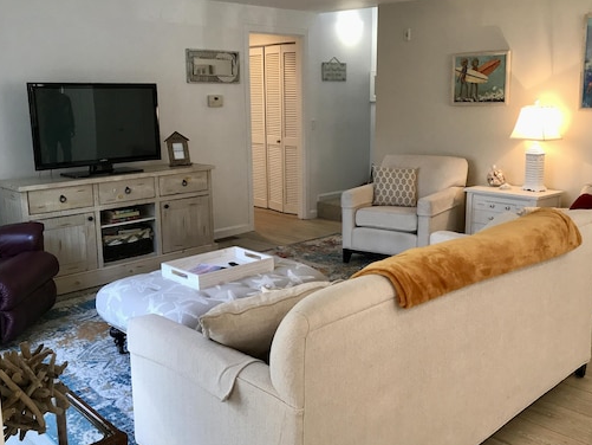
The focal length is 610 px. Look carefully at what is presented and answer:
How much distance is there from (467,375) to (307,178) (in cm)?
491

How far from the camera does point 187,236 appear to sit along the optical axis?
17.3 feet

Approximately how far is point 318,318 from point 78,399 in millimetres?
740

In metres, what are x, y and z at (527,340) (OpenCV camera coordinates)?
(0.95, 0.48, 2.46)

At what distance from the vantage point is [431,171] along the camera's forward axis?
5.31 m

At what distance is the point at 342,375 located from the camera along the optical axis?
1687 mm

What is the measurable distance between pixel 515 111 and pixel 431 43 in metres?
1.06

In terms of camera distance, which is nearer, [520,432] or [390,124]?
[520,432]

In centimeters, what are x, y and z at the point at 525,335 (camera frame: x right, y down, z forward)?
(93, 46, 244)

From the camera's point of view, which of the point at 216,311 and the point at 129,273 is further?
the point at 129,273

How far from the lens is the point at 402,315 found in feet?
6.05

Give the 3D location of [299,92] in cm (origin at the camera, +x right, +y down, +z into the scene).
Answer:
(4, -144, 675)

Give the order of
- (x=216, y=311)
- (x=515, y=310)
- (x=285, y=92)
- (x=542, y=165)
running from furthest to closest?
1. (x=285, y=92)
2. (x=542, y=165)
3. (x=515, y=310)
4. (x=216, y=311)

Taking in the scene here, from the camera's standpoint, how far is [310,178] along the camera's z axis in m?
6.96

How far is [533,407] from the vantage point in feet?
9.05

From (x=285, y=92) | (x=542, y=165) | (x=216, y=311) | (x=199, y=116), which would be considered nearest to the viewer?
(x=216, y=311)

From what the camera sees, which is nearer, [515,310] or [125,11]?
[515,310]

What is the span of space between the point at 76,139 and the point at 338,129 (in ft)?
10.9

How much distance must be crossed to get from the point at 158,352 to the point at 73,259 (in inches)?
110

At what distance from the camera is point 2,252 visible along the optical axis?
3.93 metres

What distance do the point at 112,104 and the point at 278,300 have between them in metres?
3.42

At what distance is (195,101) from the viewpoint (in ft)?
19.0

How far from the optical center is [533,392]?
2592 millimetres
